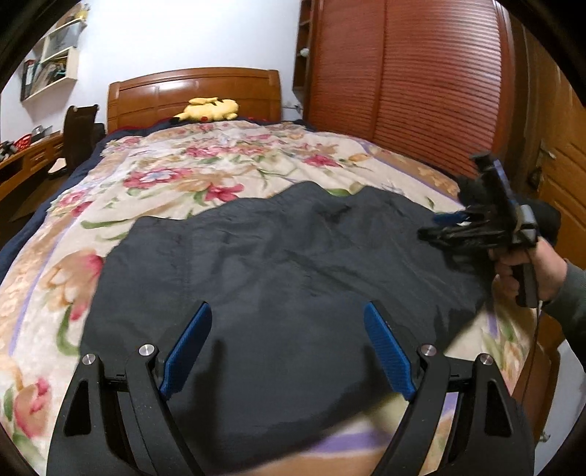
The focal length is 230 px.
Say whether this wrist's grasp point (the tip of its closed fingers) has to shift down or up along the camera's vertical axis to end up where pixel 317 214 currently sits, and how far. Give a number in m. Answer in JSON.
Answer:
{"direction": "up", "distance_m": 0.081}

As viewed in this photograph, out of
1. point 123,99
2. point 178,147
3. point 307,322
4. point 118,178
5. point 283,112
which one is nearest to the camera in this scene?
point 307,322

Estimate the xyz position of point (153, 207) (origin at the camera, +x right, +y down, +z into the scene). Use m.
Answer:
(-0.261, -0.081, 0.389)

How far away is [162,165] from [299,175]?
1.433ft

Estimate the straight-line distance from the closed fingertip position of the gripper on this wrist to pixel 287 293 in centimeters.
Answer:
5.5

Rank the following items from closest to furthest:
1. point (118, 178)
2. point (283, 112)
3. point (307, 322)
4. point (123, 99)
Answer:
1. point (307, 322)
2. point (118, 178)
3. point (123, 99)
4. point (283, 112)

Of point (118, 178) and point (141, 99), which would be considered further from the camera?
point (141, 99)

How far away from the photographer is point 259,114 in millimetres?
1591

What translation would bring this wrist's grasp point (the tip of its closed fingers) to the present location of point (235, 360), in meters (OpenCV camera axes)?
(-0.032, 0.038, 0.001)

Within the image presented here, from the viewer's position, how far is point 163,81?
3.748 ft

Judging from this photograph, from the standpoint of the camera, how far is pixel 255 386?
119 mm

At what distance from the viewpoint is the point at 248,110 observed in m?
1.53

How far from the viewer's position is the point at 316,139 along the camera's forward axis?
0.93 meters

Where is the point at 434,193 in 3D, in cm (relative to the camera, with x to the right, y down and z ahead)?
(43.6, -16.0, 54.8)

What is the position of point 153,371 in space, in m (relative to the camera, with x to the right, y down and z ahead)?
(-0.047, 0.044, 0.061)

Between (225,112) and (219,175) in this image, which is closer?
(219,175)

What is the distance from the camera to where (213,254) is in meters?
0.21

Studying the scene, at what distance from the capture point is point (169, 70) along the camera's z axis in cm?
111.6

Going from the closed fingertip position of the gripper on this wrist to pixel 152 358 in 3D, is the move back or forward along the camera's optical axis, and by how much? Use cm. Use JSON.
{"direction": "back", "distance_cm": 6.6}

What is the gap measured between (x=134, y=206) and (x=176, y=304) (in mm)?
343

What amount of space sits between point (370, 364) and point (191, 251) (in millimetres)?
192

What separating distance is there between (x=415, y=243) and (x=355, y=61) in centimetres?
118.8

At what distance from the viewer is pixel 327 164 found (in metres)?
0.66

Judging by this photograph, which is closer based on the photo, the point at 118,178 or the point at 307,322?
the point at 307,322

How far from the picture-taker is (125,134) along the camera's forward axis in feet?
3.48

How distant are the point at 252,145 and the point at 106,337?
877mm

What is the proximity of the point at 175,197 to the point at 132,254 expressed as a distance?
0.26 m
